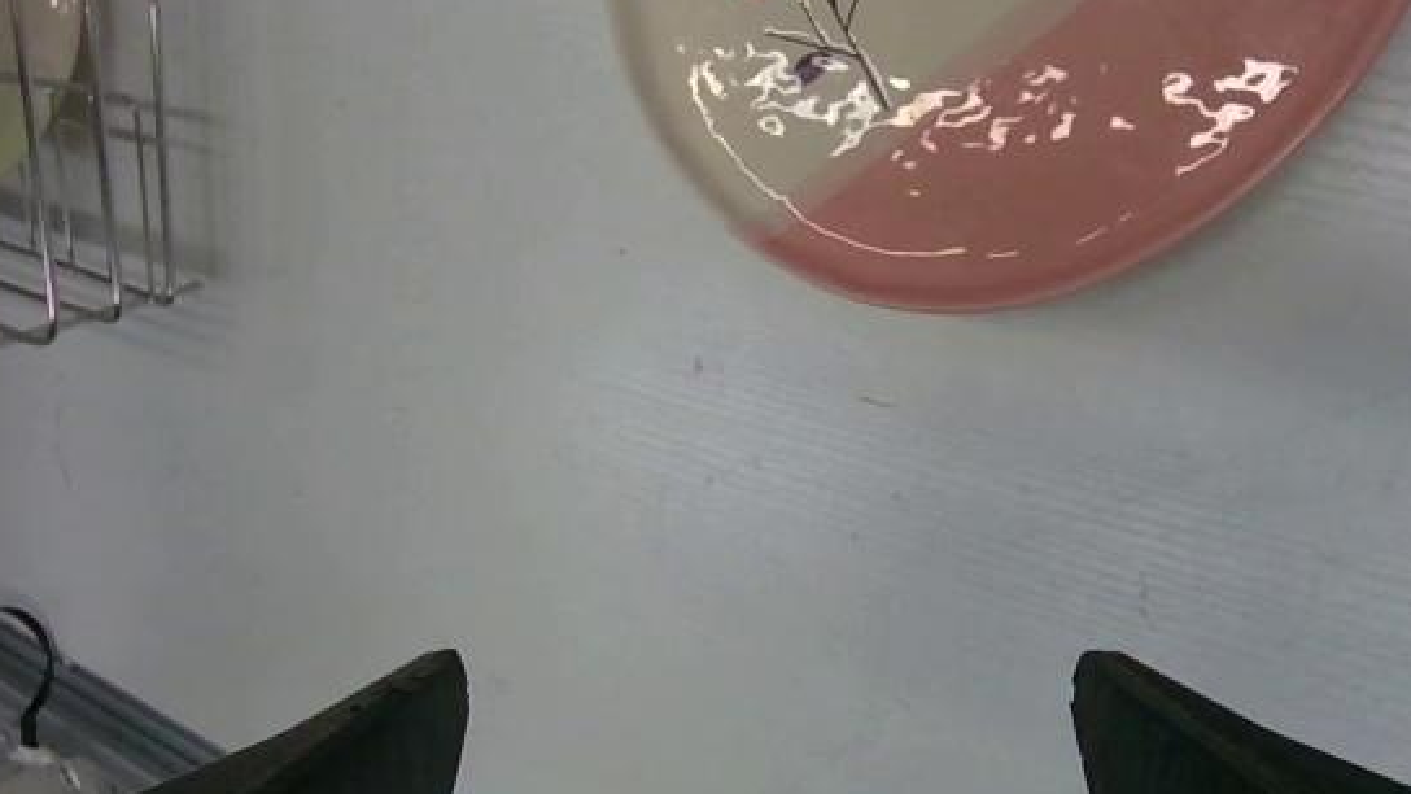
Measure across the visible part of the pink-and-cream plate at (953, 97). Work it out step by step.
True span ≈ 18.0 cm
Edge pixels: (641, 99), (1339, 99)
Apparent span = 1339 - 641 = 698 px
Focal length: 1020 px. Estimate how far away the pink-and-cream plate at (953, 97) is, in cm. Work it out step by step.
Distance = focal length · true span / apparent span = 1020 · 18.0 / 698 = 26.3 cm
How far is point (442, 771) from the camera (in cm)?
14.0
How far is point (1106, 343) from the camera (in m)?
0.274
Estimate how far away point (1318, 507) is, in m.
0.260
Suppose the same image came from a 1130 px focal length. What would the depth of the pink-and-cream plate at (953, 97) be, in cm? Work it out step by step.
Distance = focal length · true span / apparent span = 1130 · 18.0 / 698 = 29.1 cm
